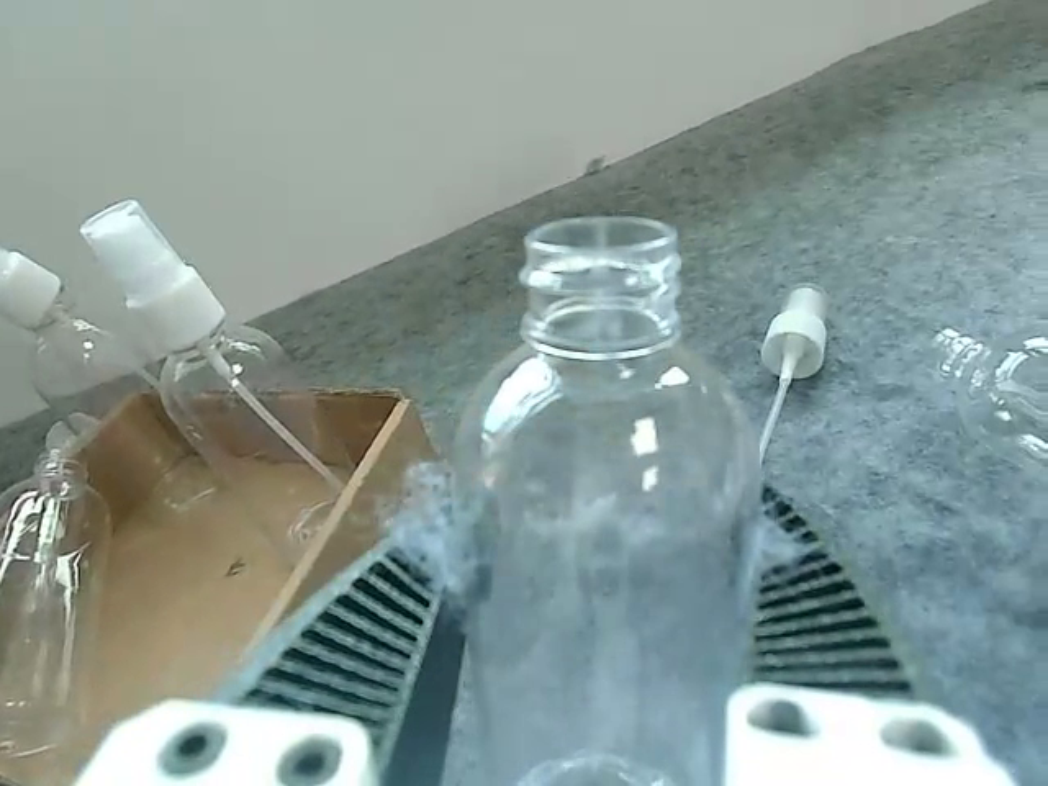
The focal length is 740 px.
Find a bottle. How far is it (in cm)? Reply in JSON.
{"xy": [573, 539], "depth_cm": 10.8}
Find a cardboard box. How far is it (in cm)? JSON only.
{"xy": [198, 580], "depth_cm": 29.0}
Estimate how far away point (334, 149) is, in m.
0.421
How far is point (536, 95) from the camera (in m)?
0.445
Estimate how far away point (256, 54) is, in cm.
38.2
